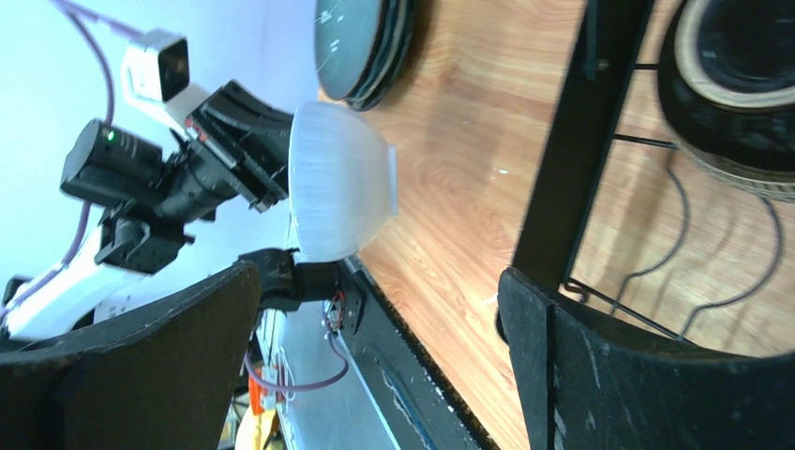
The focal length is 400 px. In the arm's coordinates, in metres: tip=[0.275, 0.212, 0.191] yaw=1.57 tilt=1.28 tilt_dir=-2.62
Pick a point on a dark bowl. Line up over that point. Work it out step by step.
Dark bowl: at (741, 85)
Going straight down, the gripper lands at: (641, 265)
Gap right in the image ≈ 0.083 m
Gap up in the image ≈ 0.058 m
Image right, in the arm's axes = (cos(yaw), sin(yaw)) = (cos(1.57), sin(1.57)) = (0.001, 1.000)
Image up, in the arm's axes = (-sin(yaw), cos(yaw)) = (-1.000, 0.001)
Move = gap right × image right + gap up × image up = 0.083 × (0.001, 1.000) + 0.058 × (-1.000, 0.001) = (-0.058, 0.083) m
Goal = tip + move = (0.275, 0.212) + (-0.058, 0.083) = (0.217, 0.295) m
Length of the move = √((-0.058)² + 0.083²) = 0.101 m
Lined up before moving (within 0.02 m)? 0.101 ≥ 0.02, so no
